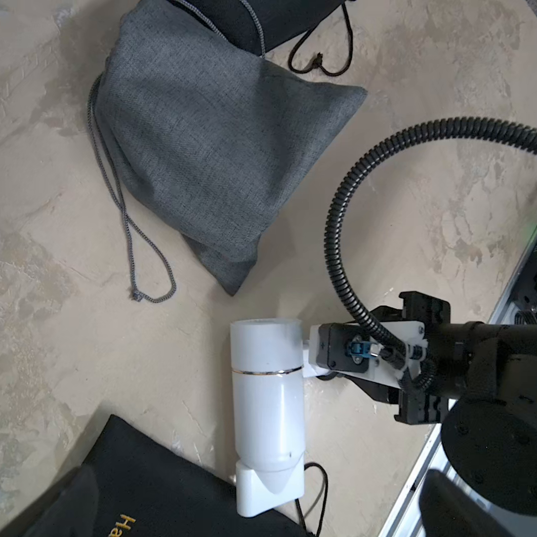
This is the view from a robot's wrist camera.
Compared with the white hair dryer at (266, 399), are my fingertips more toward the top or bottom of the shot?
bottom

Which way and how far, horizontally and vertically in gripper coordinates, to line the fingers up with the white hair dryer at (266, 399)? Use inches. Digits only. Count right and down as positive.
(0.2, 4.6)

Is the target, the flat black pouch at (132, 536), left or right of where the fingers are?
left

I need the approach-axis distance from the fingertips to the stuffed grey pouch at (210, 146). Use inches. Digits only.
8.9

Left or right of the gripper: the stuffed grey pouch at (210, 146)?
left

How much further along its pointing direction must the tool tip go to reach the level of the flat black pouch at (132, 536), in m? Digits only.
0.113

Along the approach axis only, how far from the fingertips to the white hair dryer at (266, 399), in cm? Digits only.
15.8

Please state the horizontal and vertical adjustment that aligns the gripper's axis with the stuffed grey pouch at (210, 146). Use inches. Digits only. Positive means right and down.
(-1.5, -2.5)

